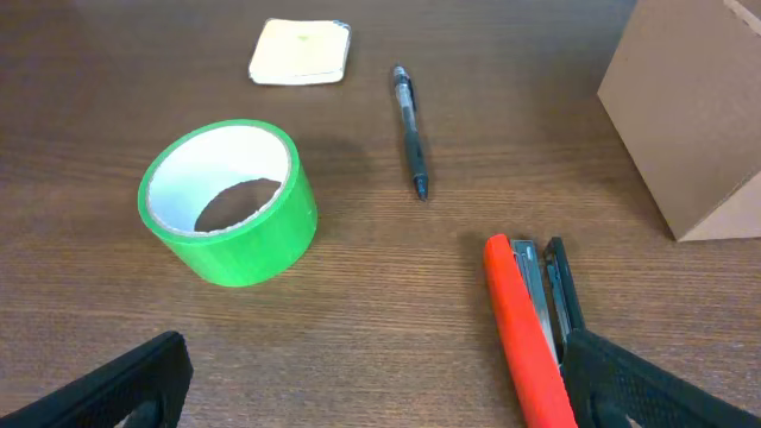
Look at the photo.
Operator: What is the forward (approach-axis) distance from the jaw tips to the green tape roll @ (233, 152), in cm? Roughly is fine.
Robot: 17 centimeters
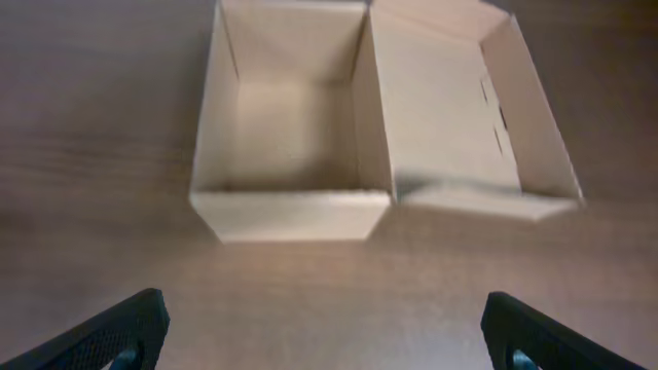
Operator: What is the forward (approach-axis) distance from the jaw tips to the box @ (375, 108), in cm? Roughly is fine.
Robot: 21 centimeters
